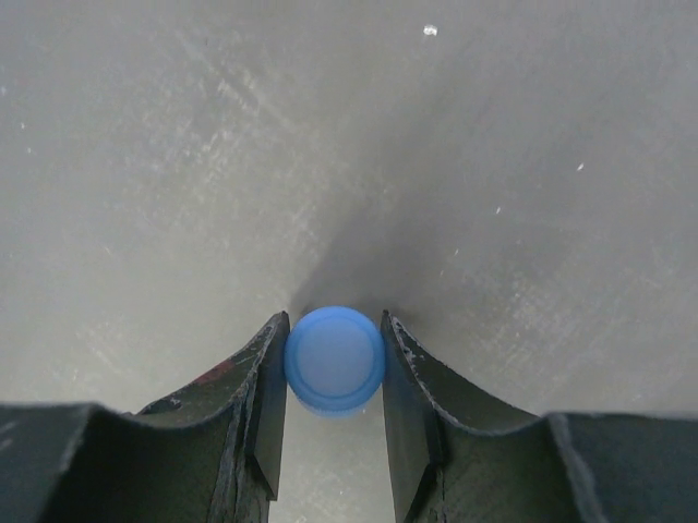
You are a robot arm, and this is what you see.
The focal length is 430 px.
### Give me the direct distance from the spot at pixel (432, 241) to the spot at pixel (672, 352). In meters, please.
That's roughly 0.09 m.

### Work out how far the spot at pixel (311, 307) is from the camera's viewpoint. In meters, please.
About 0.16 m.

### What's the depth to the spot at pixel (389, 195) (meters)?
It's 0.14 m away.

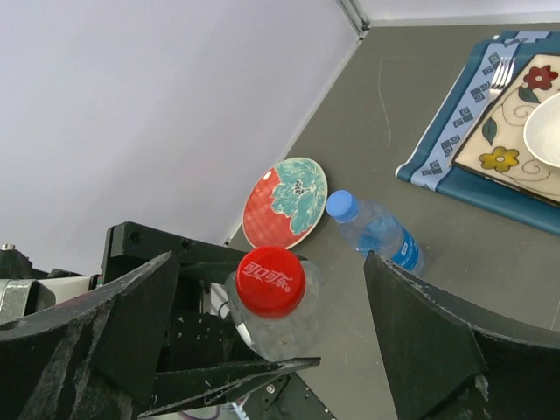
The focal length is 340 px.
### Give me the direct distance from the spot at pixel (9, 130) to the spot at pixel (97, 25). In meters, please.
That's roughly 0.23 m.

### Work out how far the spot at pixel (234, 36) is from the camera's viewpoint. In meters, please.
About 0.71 m.

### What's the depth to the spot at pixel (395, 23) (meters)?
It's 0.78 m away.

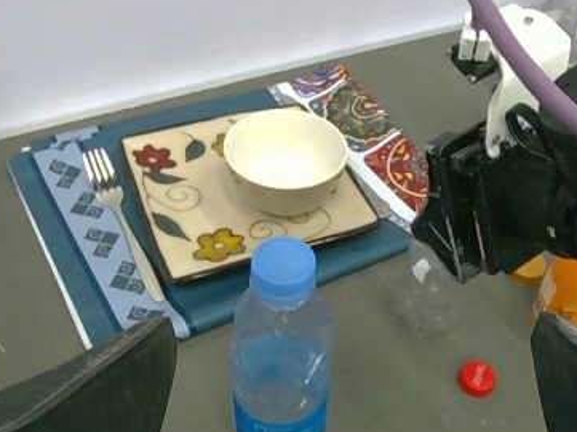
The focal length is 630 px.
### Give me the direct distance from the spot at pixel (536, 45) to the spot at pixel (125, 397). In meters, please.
That's roughly 0.30 m.

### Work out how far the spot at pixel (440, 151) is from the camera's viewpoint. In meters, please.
About 0.36 m.

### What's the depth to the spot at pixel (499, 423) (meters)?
It's 0.48 m away.

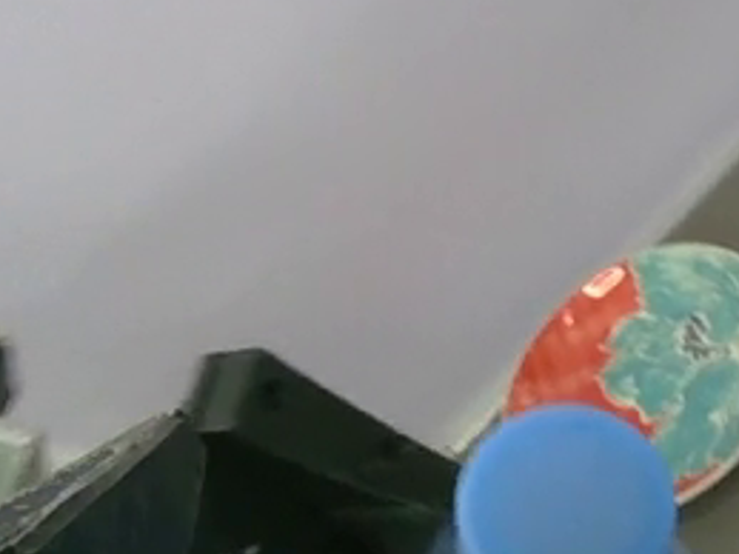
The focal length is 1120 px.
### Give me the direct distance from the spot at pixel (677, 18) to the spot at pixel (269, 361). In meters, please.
That's roughly 0.68 m.

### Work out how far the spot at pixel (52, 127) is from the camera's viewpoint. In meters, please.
About 0.73 m.

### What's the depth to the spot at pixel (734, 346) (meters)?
It's 0.71 m away.

